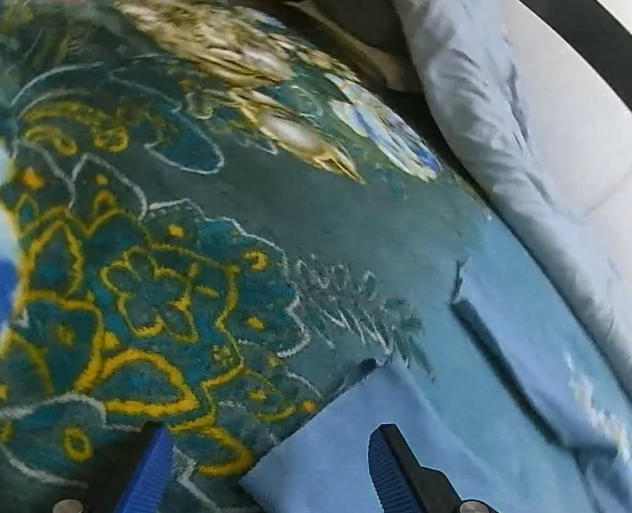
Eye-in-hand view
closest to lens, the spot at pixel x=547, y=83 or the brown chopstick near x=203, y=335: not in frame
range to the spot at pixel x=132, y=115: 215 millimeters
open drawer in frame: false
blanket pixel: x=125, y=250
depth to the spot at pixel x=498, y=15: 684 millimeters
